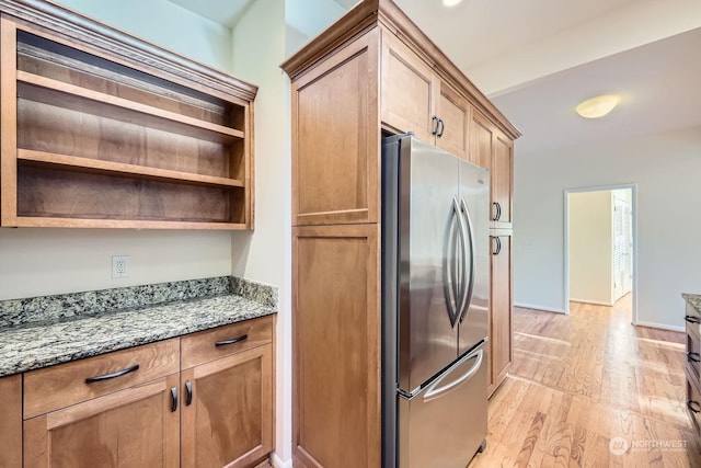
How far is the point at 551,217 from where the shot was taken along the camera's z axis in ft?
15.9

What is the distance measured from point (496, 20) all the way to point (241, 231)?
235 cm

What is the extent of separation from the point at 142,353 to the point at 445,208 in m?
1.45

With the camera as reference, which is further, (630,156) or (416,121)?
(630,156)

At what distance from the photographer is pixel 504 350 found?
2.47 m

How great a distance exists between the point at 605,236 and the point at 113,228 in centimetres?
695

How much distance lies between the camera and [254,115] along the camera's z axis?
187cm

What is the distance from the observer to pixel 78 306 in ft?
4.96

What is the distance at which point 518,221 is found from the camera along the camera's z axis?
5.17 meters

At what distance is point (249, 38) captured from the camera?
6.28 feet

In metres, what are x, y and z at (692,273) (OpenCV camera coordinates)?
(4.36, 0.50, 3.75)

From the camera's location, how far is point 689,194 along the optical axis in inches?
148

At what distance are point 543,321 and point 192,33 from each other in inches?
207

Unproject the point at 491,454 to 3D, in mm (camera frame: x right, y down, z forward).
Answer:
(852, 1332, 1782)

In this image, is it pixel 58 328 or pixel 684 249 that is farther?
pixel 684 249

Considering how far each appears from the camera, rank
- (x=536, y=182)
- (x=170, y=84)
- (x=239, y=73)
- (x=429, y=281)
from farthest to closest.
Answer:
1. (x=536, y=182)
2. (x=239, y=73)
3. (x=170, y=84)
4. (x=429, y=281)

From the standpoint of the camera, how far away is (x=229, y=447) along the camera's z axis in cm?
150

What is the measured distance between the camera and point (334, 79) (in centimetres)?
140

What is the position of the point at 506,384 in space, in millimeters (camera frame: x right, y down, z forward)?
(1373, 1320, 2590)

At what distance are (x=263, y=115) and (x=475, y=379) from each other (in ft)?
6.52

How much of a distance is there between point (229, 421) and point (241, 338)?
42 centimetres

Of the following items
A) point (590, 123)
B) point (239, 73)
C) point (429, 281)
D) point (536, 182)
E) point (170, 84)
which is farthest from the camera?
point (536, 182)

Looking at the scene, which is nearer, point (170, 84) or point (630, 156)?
point (170, 84)
